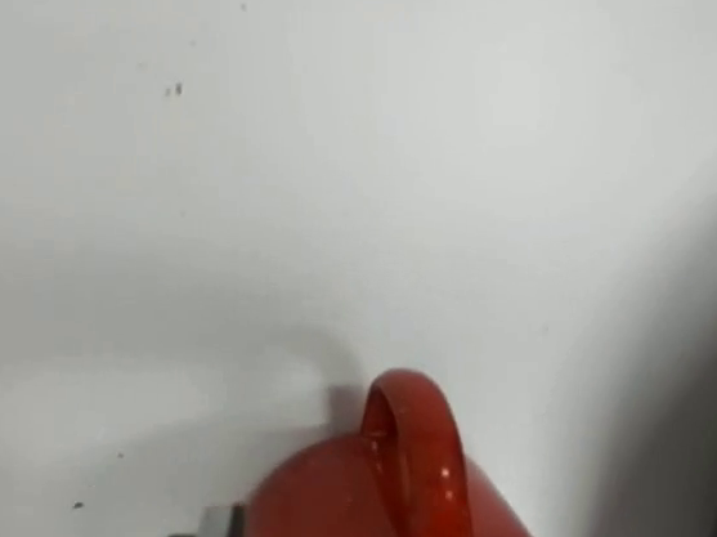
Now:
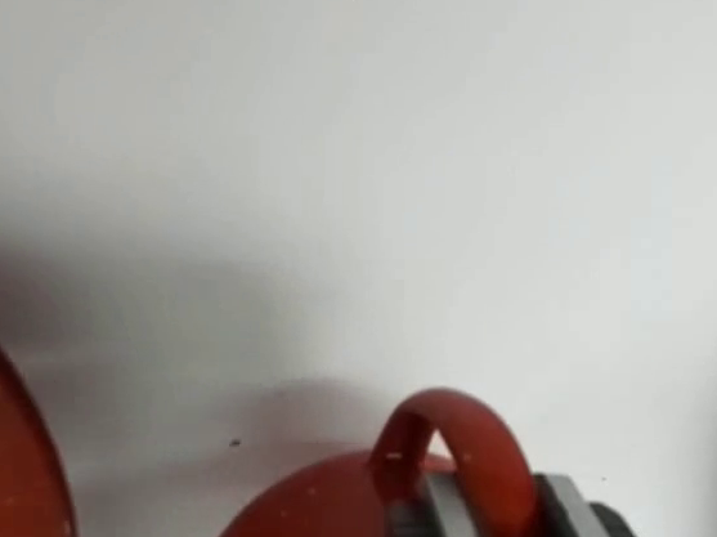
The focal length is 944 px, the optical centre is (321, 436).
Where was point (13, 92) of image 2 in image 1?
out of view
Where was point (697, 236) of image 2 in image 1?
[498, 315]
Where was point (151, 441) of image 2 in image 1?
out of view
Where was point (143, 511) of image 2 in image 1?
out of view
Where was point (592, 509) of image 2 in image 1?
moved
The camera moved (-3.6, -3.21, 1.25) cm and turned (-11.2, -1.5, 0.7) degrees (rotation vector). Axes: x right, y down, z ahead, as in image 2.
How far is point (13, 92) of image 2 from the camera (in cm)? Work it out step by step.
Match in image 1: out of view, so can't triangulate
Depth ≈ 17.6 cm
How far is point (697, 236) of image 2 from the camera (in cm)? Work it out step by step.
Match in image 1: (498, 315)
Lens distortion: small
Corrected for the turn = (498, 315) rotated by (11.2, 1.5, -0.7) degrees = (530, 116)
Parallax in x = 530 - 697 = -167 px
Pixels from centre = 530 - 321 = 209 px
Depth = (focal length * move right - pixels from centre * move ahead) / parallax = (944 * (-3.6) - 209 * 1.25) / (-167) = (-3398.4 - 261.25) / (-167) = -3659.65 / (-167) = 21.9 cm
